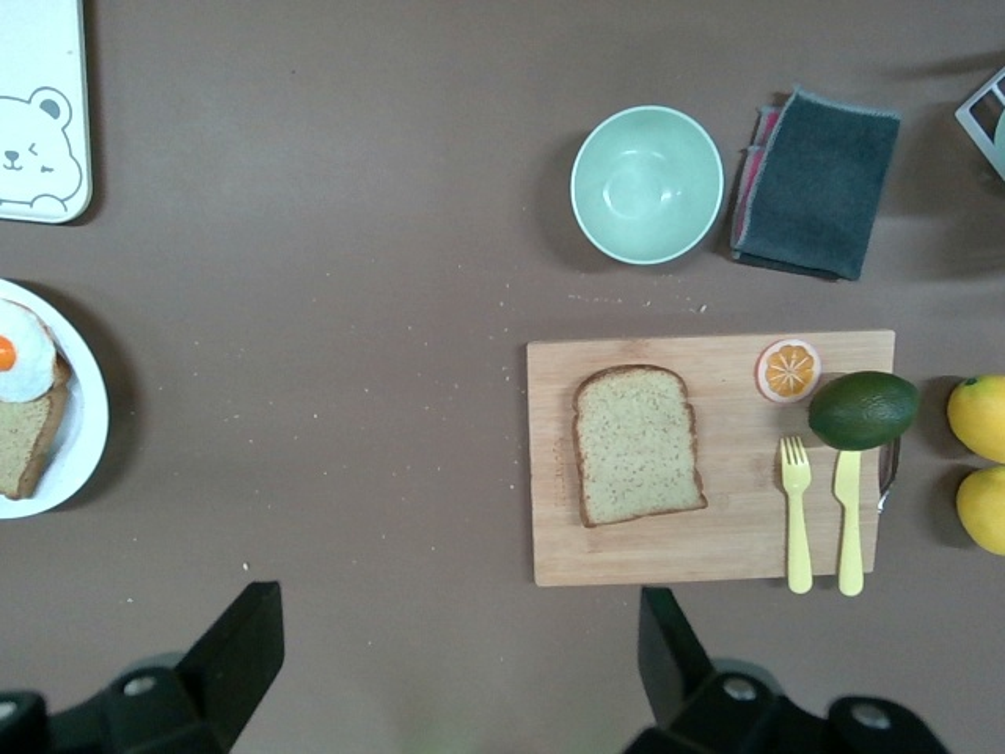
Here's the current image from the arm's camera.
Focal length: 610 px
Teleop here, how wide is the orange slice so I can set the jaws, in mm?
58 mm.

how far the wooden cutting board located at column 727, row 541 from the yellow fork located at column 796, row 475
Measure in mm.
90 mm.

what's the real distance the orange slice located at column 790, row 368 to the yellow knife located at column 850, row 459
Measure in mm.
106 mm.

